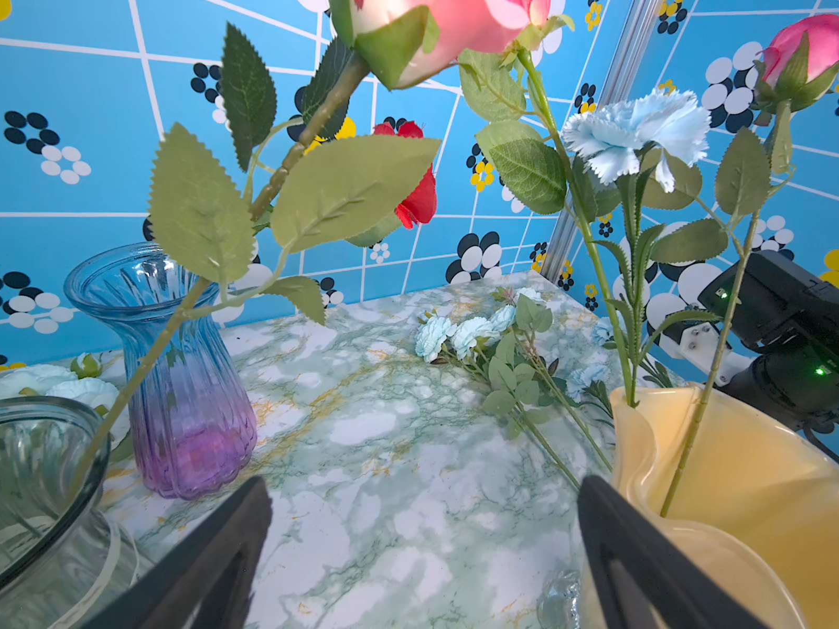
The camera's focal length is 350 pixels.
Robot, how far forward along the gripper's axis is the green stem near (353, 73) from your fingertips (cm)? 8.1 centimetres
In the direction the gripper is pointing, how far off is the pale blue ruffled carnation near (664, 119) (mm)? 129 millimetres
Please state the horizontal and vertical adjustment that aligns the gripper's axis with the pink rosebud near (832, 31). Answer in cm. 29.3 centimetres right / 13.2 centimetres up
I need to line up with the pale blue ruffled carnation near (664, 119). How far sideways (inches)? 4.8 inches right
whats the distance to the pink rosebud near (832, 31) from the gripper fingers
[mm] 399 millimetres
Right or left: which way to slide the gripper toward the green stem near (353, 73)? left
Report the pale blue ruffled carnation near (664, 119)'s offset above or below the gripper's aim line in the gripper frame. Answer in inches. 3.2 inches up
